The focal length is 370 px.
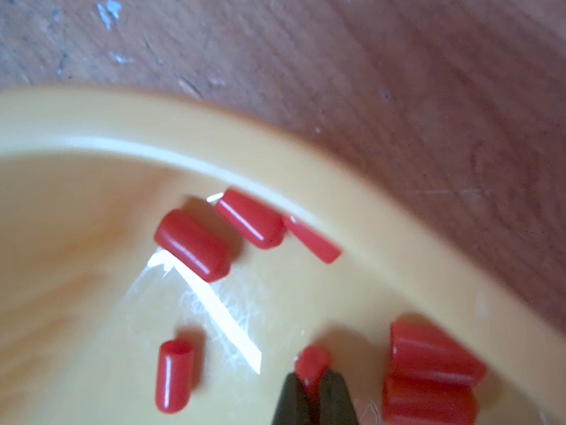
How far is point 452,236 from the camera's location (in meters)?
0.093

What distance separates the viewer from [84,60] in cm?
10.6

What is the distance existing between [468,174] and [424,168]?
0.037 feet

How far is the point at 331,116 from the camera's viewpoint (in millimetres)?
94

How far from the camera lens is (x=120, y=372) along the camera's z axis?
0.386 ft

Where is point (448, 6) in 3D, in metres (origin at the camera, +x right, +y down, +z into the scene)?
(0.041, -0.047, 0.083)

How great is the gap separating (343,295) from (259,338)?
27 millimetres

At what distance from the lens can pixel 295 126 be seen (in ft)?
0.317

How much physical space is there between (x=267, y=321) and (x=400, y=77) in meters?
0.070

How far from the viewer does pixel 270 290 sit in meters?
0.102

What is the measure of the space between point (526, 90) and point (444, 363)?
0.218 ft

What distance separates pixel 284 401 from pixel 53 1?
113mm

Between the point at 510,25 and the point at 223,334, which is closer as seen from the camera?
the point at 510,25

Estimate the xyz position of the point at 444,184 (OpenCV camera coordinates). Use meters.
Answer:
(0.042, -0.007, 0.091)

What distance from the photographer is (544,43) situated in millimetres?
80

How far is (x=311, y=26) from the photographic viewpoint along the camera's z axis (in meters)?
0.091

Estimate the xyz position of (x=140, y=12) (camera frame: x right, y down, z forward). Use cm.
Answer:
(-3.7, -5.0, 10.0)

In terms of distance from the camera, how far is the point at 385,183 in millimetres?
94

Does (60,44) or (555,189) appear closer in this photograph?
(555,189)

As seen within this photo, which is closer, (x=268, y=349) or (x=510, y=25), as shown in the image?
(x=510, y=25)

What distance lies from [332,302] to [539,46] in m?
0.079
